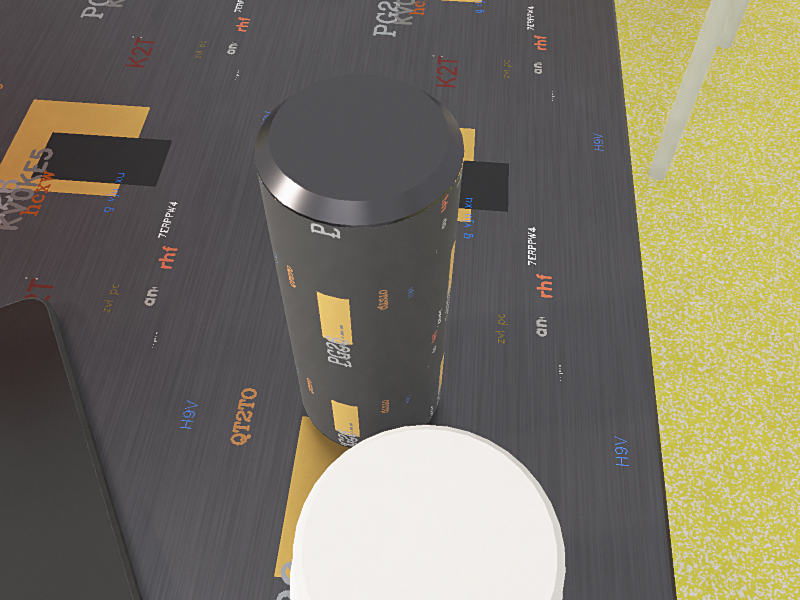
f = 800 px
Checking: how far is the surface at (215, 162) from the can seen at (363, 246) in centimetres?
About 20.7 centimeters
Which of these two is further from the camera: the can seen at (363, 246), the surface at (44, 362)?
The surface at (44, 362)
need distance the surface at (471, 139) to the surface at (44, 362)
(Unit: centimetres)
About 21.5 centimeters
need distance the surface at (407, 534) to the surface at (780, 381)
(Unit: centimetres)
About 105.1 centimeters
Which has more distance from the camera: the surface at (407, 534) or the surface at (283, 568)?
The surface at (283, 568)
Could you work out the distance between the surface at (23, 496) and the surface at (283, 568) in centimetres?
About 9.3 centimeters
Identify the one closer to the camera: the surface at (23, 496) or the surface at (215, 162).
The surface at (23, 496)
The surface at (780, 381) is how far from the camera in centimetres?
About 108.4 centimeters
